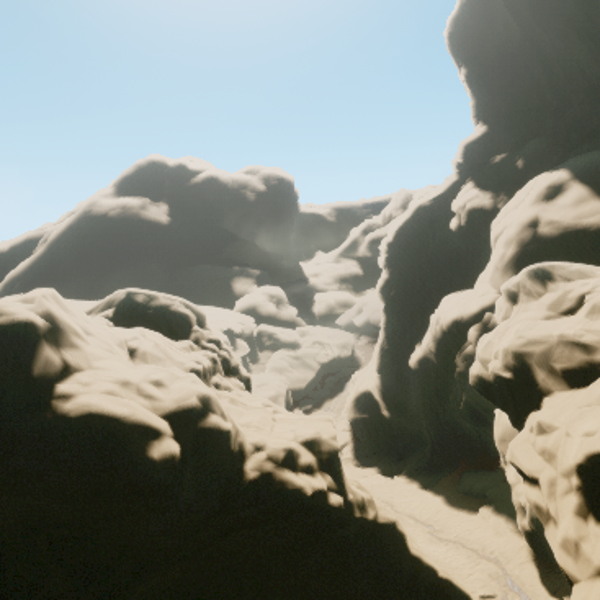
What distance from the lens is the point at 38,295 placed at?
12.5 metres

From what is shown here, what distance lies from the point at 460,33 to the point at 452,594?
131 feet

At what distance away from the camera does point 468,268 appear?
37.6 m

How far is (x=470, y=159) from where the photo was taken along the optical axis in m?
40.2

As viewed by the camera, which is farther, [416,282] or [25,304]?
[416,282]

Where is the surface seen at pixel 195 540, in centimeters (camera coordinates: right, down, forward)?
(-235, 553, 1376)

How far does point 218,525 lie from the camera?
13.9m

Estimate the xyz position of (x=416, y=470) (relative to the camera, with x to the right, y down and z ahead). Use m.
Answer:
(8.22, 11.44, 37.40)

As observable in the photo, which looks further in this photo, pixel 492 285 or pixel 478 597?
pixel 492 285

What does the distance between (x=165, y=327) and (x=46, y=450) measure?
886cm

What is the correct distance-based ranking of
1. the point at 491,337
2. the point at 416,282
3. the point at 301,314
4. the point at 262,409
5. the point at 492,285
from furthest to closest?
the point at 301,314
the point at 416,282
the point at 492,285
the point at 491,337
the point at 262,409

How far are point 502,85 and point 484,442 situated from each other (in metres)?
26.8

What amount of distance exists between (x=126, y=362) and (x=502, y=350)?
36.9ft

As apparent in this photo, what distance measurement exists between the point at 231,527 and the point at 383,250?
3391 centimetres

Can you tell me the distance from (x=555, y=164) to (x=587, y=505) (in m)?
28.6

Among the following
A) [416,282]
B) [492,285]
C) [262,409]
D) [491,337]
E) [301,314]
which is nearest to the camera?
[262,409]

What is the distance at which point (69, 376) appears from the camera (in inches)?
472

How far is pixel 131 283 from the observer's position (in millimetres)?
80332

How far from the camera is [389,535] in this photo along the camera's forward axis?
54.9ft

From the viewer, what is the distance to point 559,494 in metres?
12.5

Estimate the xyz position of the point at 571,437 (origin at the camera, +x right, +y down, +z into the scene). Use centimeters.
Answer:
(667, 330, 1267)

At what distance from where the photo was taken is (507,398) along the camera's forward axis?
16959 millimetres

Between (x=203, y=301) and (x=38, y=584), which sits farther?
(x=203, y=301)
